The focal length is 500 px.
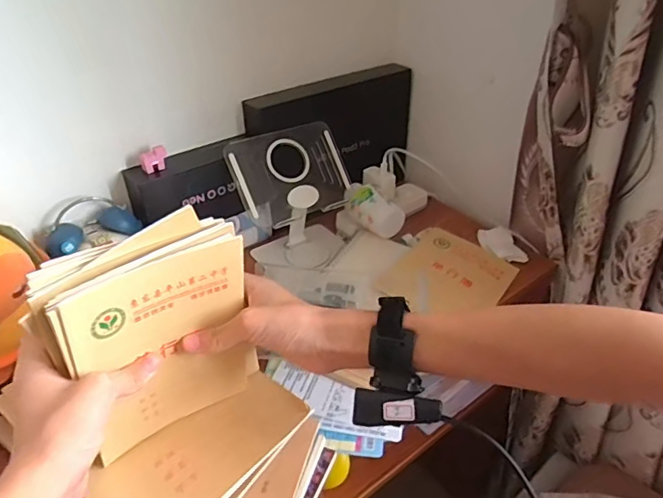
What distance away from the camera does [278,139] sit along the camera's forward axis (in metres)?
0.716

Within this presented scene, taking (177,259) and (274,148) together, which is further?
(274,148)

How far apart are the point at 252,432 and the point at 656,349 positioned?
34.0 centimetres

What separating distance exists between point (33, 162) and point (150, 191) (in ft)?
1.495

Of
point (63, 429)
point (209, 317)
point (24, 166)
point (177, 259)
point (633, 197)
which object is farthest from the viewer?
point (24, 166)

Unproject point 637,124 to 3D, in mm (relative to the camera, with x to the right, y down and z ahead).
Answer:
(338, -137, 539)

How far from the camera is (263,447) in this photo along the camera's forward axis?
1.502ft

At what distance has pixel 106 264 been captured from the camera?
367 mm

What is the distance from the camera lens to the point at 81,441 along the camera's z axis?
32.9 centimetres

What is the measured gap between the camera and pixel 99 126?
38.10 inches

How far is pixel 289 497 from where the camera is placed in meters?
0.444

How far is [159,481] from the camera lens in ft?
1.414

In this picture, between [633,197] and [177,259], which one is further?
[633,197]

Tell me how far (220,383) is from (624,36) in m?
0.523

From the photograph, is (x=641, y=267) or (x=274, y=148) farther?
(x=274, y=148)

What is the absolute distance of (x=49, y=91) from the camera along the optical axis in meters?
0.949

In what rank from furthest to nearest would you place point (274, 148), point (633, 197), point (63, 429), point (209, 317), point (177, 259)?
point (274, 148) > point (633, 197) > point (209, 317) > point (177, 259) > point (63, 429)

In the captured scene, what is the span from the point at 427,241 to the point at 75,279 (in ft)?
1.701

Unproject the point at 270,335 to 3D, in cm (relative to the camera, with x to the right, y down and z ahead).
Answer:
(-4.9, 7.1, 40.6)

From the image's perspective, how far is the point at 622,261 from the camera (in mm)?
584

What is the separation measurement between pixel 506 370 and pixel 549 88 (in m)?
0.372

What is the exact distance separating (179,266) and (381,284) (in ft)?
1.029

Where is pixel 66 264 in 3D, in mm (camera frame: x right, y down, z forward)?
(-189, 11, 359)
